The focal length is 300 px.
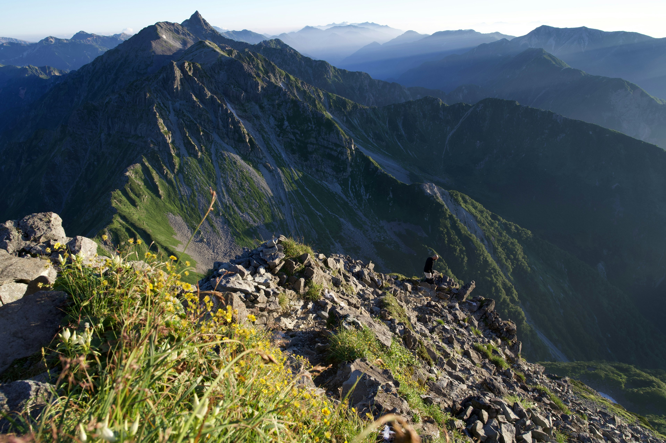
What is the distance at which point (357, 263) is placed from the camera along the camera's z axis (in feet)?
78.1

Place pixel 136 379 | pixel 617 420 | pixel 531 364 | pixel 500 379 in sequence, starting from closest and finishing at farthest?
pixel 136 379
pixel 500 379
pixel 617 420
pixel 531 364

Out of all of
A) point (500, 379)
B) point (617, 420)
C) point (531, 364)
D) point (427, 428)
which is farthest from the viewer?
point (531, 364)

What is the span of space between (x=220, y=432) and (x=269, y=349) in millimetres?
3520

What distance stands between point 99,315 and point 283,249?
34.4 feet

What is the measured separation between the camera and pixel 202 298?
8773 millimetres

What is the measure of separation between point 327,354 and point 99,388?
702cm

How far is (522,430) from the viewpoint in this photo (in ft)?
35.2

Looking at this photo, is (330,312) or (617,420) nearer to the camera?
(330,312)

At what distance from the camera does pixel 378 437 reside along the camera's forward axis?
5.64 meters

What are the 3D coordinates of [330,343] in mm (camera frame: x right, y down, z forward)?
(-90, 3838, 9438)

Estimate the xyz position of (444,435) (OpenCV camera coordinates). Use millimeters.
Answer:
(2710, 5193, 7277)

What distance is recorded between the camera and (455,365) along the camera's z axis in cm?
1414

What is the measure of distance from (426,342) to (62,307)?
537 inches

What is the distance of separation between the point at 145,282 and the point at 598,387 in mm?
87668

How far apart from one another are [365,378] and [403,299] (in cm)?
1305

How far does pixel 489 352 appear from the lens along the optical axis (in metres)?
18.6

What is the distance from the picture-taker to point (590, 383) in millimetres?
63062

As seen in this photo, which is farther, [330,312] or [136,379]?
[330,312]

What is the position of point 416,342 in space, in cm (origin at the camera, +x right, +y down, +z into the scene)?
(371, 535, 1334)

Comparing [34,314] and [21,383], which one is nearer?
[21,383]

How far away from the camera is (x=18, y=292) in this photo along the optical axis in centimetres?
727

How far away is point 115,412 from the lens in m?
2.35
